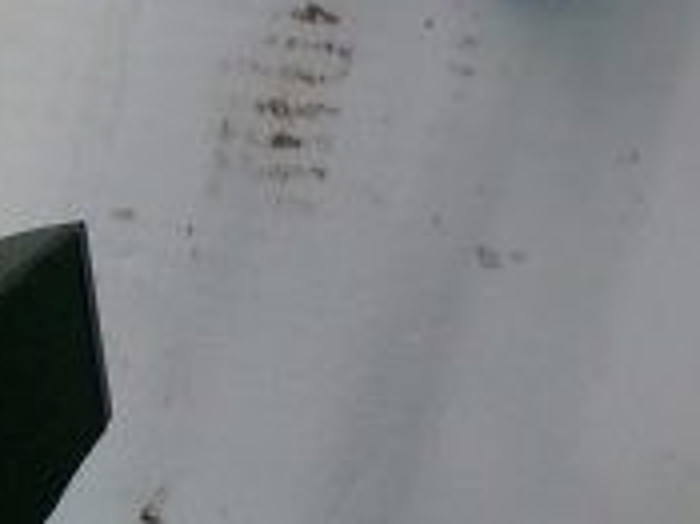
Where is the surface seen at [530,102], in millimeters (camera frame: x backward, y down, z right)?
(-294, -55, 62)

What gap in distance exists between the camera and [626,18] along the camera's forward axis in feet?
0.953

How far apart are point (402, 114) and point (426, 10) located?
0.123 feet

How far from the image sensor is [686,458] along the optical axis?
287 mm

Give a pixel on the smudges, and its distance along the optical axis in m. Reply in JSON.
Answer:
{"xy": [290, 98], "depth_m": 0.302}

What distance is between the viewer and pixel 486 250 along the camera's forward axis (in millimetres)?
294

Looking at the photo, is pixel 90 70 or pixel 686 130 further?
pixel 90 70

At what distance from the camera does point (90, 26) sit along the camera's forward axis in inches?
12.20

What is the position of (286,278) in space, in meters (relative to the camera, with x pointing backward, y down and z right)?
(-0.301, 0.005, -0.021)

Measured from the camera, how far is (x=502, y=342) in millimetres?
293

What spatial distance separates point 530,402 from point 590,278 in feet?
0.154

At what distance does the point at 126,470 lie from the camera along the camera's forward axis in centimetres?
30.4

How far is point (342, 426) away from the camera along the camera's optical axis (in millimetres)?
298

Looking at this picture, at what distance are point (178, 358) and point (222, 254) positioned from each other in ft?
0.126

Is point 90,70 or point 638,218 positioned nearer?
point 638,218

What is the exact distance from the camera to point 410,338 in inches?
11.67

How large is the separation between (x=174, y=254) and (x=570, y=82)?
0.487 feet
